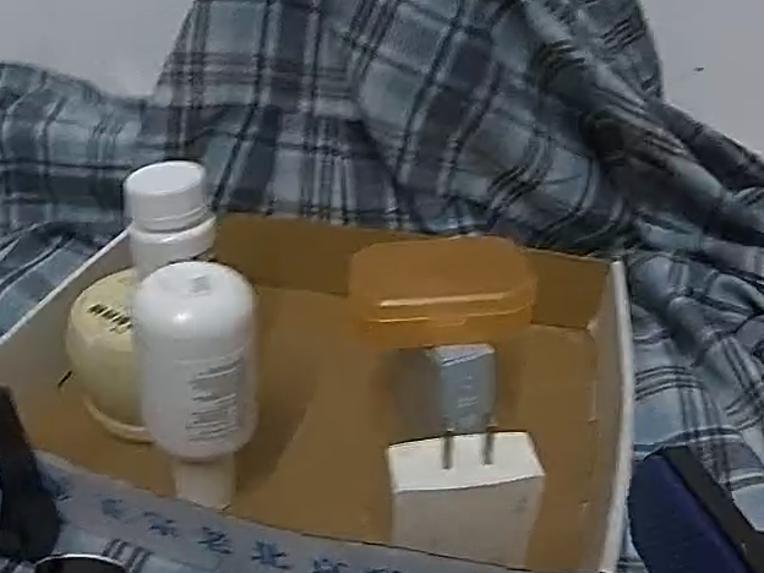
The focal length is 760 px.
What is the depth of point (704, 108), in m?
0.47
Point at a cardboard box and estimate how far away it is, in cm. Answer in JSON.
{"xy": [321, 549], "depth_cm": 20.6}
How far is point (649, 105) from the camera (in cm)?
33.1
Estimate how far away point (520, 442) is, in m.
0.22
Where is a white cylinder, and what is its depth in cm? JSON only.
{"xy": [191, 311], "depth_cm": 22.2}
